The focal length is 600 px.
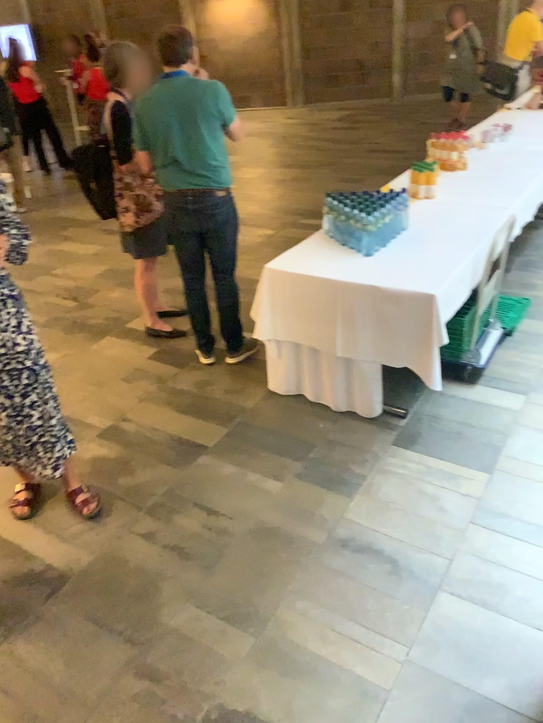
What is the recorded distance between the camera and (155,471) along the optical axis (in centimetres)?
279

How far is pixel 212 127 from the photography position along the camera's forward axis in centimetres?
299

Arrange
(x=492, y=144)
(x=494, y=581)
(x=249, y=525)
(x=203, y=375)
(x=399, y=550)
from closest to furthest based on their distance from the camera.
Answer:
1. (x=494, y=581)
2. (x=399, y=550)
3. (x=249, y=525)
4. (x=203, y=375)
5. (x=492, y=144)

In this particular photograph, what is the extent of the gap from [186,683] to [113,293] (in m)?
3.24

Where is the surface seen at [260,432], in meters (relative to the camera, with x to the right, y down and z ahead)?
(-0.05, 0.39, 2.97)

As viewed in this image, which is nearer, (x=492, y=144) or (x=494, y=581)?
(x=494, y=581)

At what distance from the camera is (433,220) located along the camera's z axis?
3.25m

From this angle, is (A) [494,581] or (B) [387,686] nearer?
(B) [387,686]

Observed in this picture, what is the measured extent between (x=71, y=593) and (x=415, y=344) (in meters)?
1.71

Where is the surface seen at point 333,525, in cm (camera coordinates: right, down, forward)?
(25, 69, 241)

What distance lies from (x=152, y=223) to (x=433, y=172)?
6.19 ft

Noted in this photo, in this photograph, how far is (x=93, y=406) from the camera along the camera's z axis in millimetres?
3289

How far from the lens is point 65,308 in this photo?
4445 millimetres

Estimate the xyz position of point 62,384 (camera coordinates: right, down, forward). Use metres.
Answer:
(-1.22, 0.18, 3.52)

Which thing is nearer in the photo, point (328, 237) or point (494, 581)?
point (494, 581)

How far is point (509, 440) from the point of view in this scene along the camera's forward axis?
9.04ft

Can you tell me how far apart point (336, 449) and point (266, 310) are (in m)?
0.74

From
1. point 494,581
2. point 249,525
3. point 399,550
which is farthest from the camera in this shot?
point 249,525

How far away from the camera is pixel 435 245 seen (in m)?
2.94

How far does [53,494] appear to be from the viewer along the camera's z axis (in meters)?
2.70

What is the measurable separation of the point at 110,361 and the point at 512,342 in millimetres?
2430

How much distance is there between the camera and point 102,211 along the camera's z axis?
11.0ft

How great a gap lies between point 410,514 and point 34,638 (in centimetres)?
146
